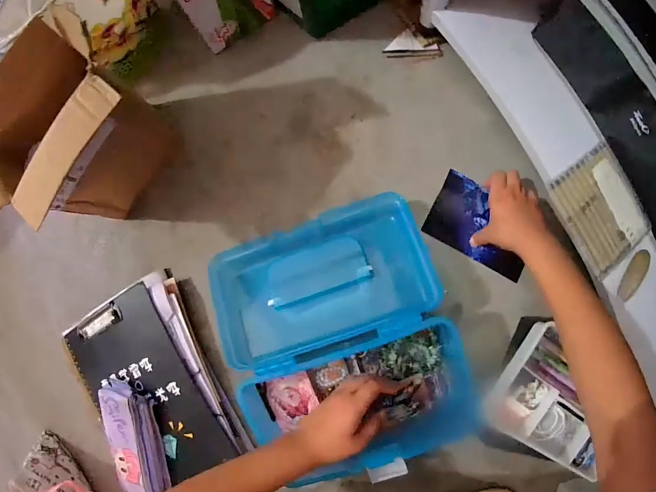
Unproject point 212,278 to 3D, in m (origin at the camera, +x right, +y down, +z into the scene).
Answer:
(-0.142, 0.039, 0.433)

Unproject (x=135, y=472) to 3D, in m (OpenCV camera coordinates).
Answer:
(-0.305, 0.329, 0.418)

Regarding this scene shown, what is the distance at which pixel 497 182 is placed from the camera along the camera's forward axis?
42.2cm

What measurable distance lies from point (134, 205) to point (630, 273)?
71.6cm

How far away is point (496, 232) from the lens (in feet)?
1.312

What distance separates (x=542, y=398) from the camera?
14.29 inches

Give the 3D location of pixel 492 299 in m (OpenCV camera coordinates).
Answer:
(0.226, 0.071, 0.461)

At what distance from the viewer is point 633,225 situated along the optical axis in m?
0.356

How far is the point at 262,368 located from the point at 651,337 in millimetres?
515

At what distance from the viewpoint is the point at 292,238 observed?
0.459 metres

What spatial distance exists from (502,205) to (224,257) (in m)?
0.349

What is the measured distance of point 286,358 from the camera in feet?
1.266

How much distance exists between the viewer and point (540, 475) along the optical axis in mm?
439

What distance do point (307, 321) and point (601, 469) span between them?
1.188 feet

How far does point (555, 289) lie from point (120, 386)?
55.7 cm

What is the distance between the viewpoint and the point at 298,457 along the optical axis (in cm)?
32.6

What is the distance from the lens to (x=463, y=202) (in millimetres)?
462
